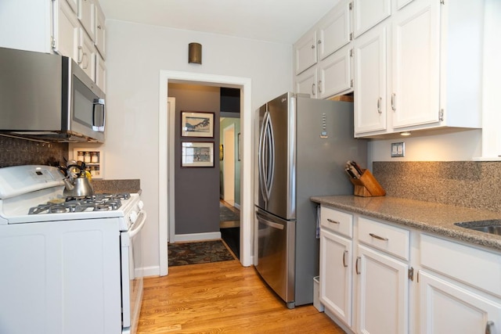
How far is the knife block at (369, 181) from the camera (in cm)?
209.0
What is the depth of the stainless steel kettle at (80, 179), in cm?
189.5
